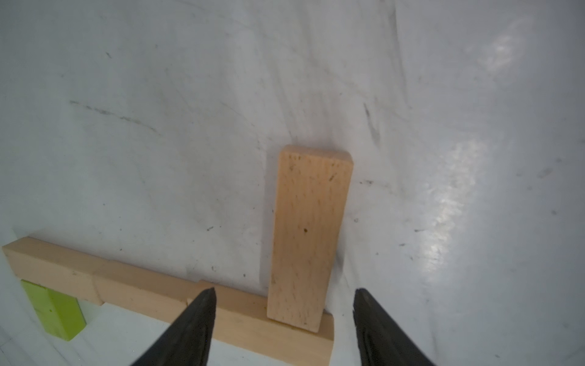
which way to nudge the arm for the lime green block at 55,306, left or right
Options: right | left
left
You're looking through the wrist camera. How would you move to aim straight at the pale wood block at 313,172?
Options: right by 1.1 centimeters / up by 5.6 centimeters | right by 1.1 centimeters / down by 5.6 centimeters
right by 1.1 centimeters / up by 5.6 centimeters
How far must I push the gripper forward so the fingertips line up with the pale wood block at 313,172? In centimetres, please.
1.0 centimeters
